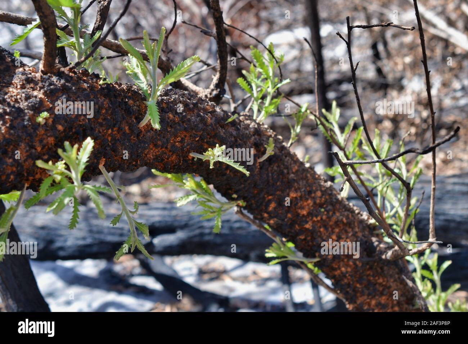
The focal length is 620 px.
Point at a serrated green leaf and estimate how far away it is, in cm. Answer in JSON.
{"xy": [178, 71], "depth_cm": 65.1}
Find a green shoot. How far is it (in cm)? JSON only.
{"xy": [150, 73], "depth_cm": 65.6}
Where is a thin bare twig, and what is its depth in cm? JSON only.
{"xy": [407, 150], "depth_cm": 60.0}
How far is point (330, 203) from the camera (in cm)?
88.3
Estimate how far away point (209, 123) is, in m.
0.74
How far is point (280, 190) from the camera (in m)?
0.84
